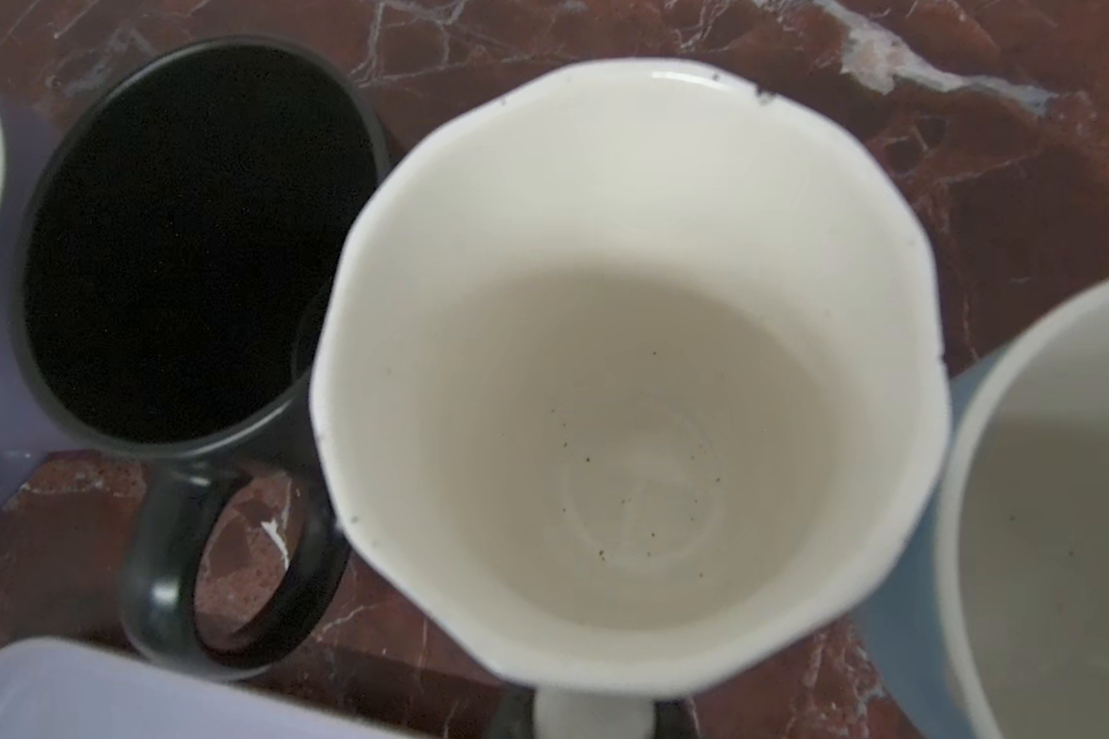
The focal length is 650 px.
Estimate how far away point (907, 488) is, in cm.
7.7
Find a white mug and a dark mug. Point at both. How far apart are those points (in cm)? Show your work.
White mug: at (634, 189), depth ≈ 11.4 cm
Dark mug: at (209, 181), depth ≈ 15.8 cm
Gap in the image plane ≈ 10.0 cm
Depth gap = 15.8 - 11.4 = 4.4 cm
Distance = sqrt(gap in the image plane^2 + depth gap^2) = sqrt(10.0^2 + 4.4^2) = 10.9 cm
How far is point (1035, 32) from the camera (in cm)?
21.1
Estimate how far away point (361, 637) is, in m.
0.194
